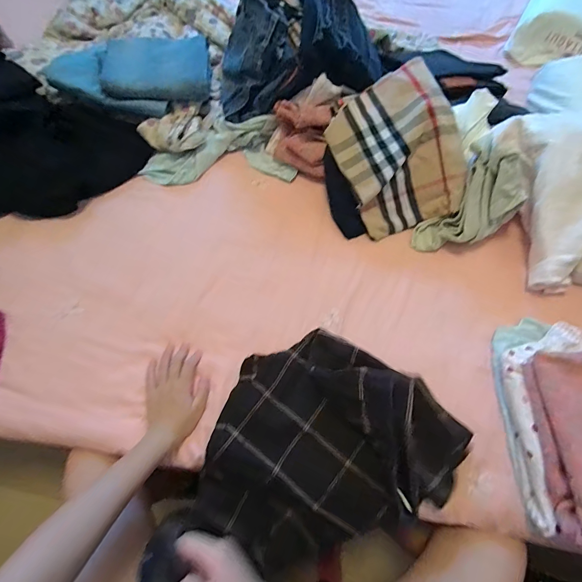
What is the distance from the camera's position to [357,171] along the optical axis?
2.129 ft

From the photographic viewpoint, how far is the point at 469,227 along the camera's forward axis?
0.616m

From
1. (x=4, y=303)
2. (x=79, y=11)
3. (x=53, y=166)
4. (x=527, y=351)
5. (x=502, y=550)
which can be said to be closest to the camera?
(x=502, y=550)

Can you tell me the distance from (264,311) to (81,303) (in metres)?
0.334

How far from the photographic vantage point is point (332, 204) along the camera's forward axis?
685 millimetres

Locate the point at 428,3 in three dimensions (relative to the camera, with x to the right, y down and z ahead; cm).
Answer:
(43.1, -90.0, 105.1)

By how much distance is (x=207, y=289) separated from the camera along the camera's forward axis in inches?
24.30

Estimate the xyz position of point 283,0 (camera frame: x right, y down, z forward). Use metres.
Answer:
(-0.014, -0.561, 0.649)

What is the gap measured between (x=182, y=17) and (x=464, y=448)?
121.7 cm

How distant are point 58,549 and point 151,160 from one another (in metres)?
0.695

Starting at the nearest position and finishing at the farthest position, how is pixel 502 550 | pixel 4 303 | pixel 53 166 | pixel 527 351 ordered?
1. pixel 502 550
2. pixel 527 351
3. pixel 4 303
4. pixel 53 166

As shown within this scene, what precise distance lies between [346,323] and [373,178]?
0.925 ft

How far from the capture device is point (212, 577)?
30.7 cm

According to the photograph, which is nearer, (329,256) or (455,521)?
(455,521)

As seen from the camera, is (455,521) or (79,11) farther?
(79,11)

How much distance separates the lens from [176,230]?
669 millimetres

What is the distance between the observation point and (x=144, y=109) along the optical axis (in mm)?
753

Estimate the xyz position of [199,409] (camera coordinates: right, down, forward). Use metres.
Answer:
(-0.141, 0.183, 0.516)

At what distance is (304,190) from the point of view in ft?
2.380

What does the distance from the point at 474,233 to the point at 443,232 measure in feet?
0.183

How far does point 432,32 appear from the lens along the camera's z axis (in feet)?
3.214

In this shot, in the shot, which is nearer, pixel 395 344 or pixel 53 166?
pixel 395 344

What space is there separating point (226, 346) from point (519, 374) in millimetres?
452
